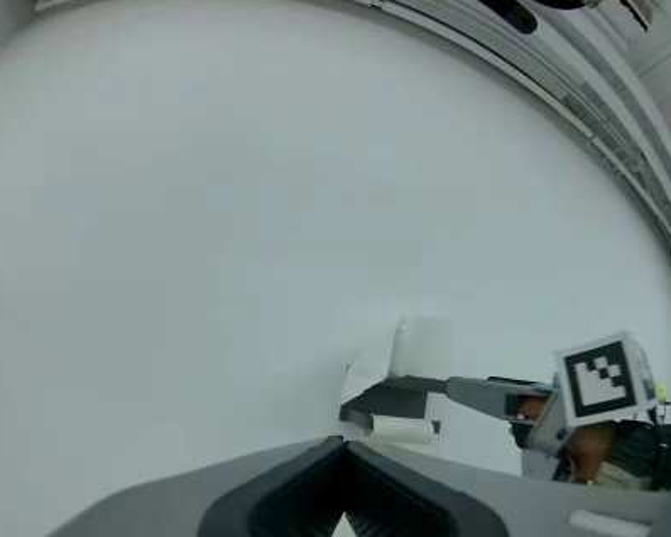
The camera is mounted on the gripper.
1. As seen in the photo, which lies farther from the camera: pixel (370, 492) or pixel (190, 502)? Answer in a sentence.
Comparing how far pixel (370, 492) and pixel (190, 502) are from the camera, the farther is pixel (370, 492).
2. Determine the distance from pixel (370, 492) to pixel (213, 471). Roughly is fine. Answer in a sentence.
A straight line from pixel (370, 492) to pixel (213, 471) would be 6 cm long.
